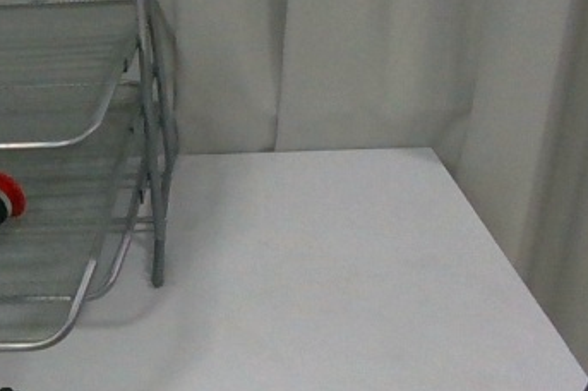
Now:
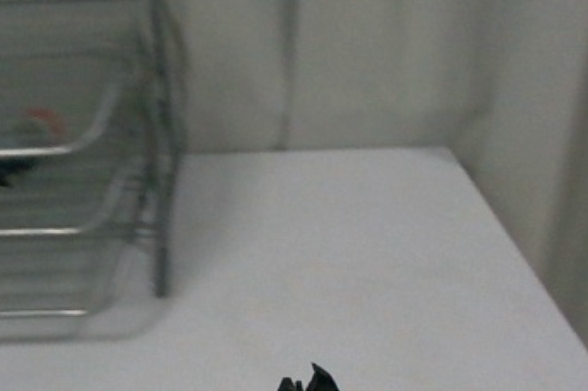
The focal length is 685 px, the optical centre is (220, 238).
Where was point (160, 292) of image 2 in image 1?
[156, 282]
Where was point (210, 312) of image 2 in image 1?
[202, 301]
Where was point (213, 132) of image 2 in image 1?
[206, 133]
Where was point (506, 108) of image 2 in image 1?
[486, 110]
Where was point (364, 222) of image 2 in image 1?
[350, 217]
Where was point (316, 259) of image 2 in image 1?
[304, 252]
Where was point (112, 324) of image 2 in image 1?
[109, 312]
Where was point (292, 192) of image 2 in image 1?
[282, 190]
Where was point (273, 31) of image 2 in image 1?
[263, 36]
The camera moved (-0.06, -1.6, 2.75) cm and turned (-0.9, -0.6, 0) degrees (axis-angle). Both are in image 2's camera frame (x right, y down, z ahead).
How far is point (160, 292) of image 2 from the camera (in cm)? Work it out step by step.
Match in image 1: (156, 282)
Lens distortion: small
Without the rotation = (156, 282) rotated by (0.9, 0.6, 0) degrees = (163, 271)
Disparity in y = 271 - 292 = -21 px
Pixels from centre = 271 - 238 = 33 px
Depth = (focal length * move down - pixels from centre * move ahead) / disparity = (685 * (-1.6) - 33 * 2.75) / (-21) = (-1096 - 90.75) / (-21) = -1186.75 / (-21) = 56.5 cm
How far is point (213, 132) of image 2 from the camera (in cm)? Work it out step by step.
Match in image 1: (206, 133)
Lens distortion: small
Without the rotation = (206, 133) rotated by (0.9, 0.6, 0) degrees = (213, 122)
Disparity in y = 122 - 132 = -10 px
Pixels from centre = 122 - 238 = -116 px
Depth = (focal length * move down - pixels from centre * move ahead) / disparity = (685 * (-1.6) - (-116) * 2.75) / (-10) = (-1096 - (-319)) / (-10) = -777 / (-10) = 77.7 cm
